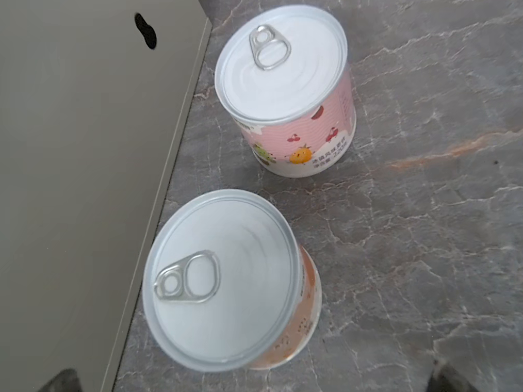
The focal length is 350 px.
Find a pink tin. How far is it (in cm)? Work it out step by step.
Position in the image: (287, 91)
Edge pixels: (219, 100), (351, 84)
Size in pixels = sqrt((351 - 219)^2 + (100 - 84)^2) = 133 px
Physical size ≈ 7.2 cm
Depth = focal length * physical size / size in pixels = 350 * 7.2 / 133 = 18.9 cm
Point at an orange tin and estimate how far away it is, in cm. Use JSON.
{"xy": [224, 279], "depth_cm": 16.1}
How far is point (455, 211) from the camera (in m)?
0.192
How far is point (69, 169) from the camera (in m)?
0.184
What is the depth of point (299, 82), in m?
0.187
